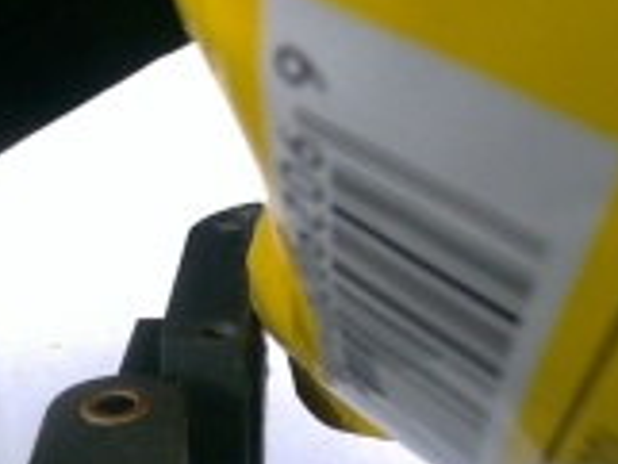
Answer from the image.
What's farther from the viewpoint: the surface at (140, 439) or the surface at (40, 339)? surface at (40, 339)
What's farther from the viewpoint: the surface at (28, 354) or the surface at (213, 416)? surface at (28, 354)
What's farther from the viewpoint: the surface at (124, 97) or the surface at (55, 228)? surface at (124, 97)
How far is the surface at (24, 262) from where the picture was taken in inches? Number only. 13.2
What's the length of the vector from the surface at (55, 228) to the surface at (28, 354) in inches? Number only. 2.6
